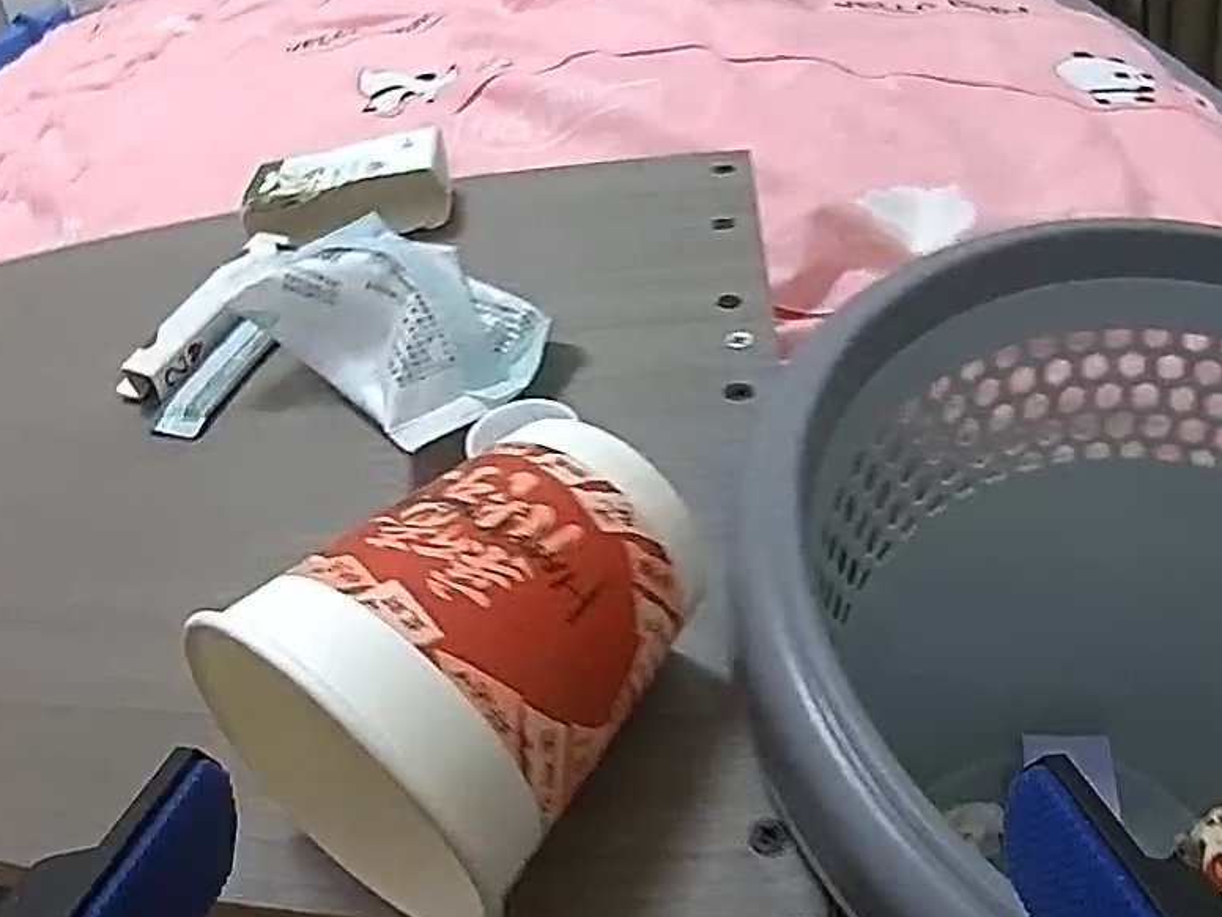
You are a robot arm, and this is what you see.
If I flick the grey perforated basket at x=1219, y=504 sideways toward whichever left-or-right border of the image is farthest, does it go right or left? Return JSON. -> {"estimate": "left"}
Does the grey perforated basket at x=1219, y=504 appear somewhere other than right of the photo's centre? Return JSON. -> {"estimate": "no"}
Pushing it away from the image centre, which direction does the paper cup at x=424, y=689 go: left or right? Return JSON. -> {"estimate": "left"}
